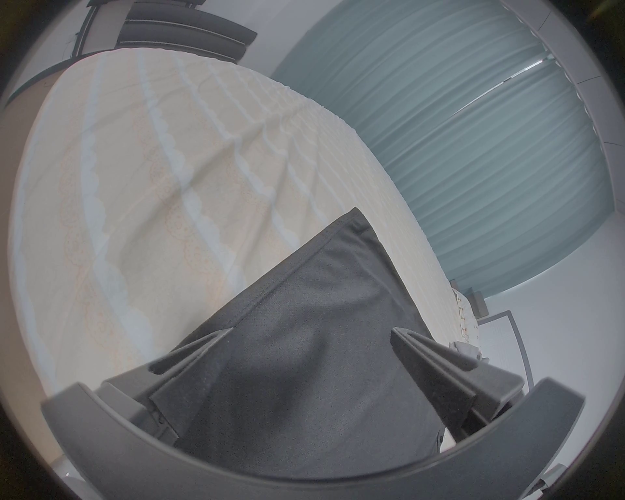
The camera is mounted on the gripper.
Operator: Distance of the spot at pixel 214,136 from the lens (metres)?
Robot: 0.158 meters
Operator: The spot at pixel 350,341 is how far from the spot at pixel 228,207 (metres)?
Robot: 0.180 meters
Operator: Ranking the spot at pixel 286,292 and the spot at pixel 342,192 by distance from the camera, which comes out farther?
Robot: The spot at pixel 342,192
